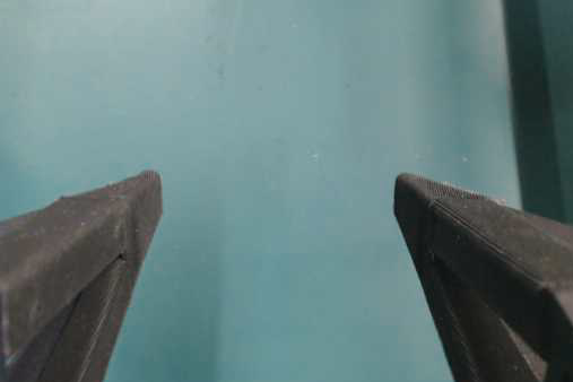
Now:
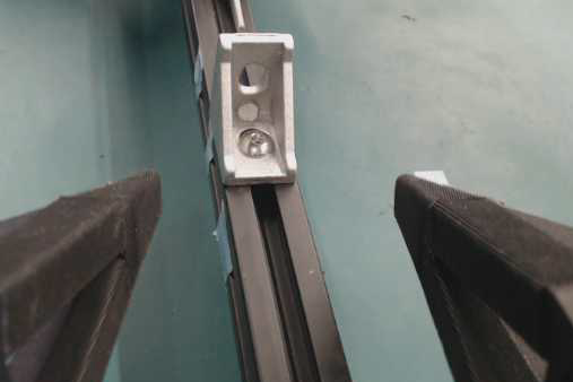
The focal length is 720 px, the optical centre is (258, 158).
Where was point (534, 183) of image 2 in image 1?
out of view
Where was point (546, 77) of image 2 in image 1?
out of view
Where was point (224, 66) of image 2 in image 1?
out of view
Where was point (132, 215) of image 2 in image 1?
on the gripper
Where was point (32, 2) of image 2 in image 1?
out of view
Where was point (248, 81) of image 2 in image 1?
out of view
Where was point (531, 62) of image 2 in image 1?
out of view
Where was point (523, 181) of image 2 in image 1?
out of view
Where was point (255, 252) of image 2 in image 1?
out of view
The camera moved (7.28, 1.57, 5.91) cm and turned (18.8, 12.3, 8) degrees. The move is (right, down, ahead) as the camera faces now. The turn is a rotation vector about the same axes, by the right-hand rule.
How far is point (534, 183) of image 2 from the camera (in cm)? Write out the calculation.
Match in image 1: out of view, so can't triangulate
Estimated depth: about 24.7 cm
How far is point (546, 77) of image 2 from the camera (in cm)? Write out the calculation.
Match in image 1: out of view, so can't triangulate
Estimated depth: about 29.1 cm
